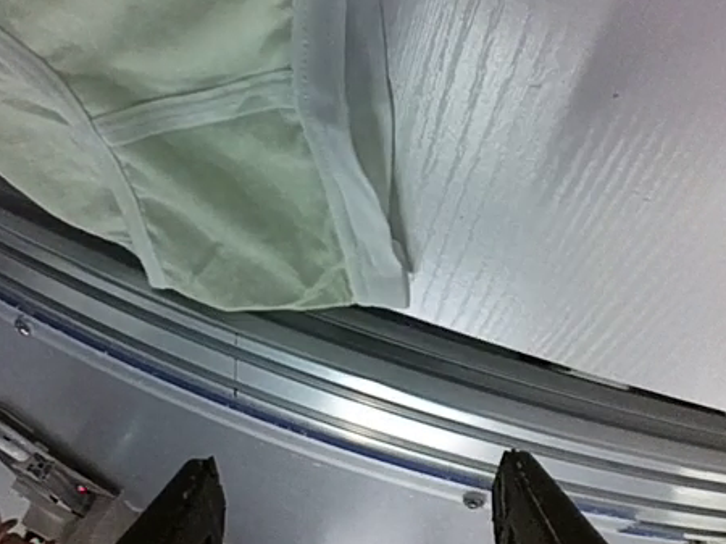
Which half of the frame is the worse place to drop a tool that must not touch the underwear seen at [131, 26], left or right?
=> Left.
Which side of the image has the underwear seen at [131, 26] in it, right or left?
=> Left.
